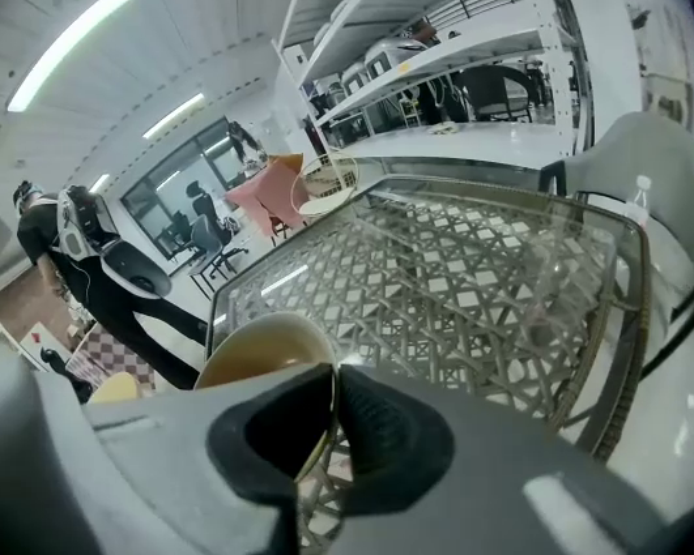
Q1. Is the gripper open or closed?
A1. Nearly fully closed.

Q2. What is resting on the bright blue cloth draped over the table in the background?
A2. The cloth is pink, not blue.

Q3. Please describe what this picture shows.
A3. A gripper is positioned at a cup-like container beside a glass-topped woven table, in a room with metal shelving, chairs and a person wearing equipment on their back.

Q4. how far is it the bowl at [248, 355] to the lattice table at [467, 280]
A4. Going straight from the bowl at [248, 355] to the lattice table at [467, 280] covers 25 cm.

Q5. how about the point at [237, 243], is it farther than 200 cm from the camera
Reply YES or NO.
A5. YES

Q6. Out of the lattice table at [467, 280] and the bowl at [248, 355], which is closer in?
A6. From the camera's viewpoint, the closer of the lattice table at [467, 280] and the bowl at [248, 355] is the bowl.

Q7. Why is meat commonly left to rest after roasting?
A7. Resting allows the juices to redistribute, so that the meat remains moist when it is carved.

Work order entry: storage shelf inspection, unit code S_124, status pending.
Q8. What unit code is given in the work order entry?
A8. The unit code given is S_124.

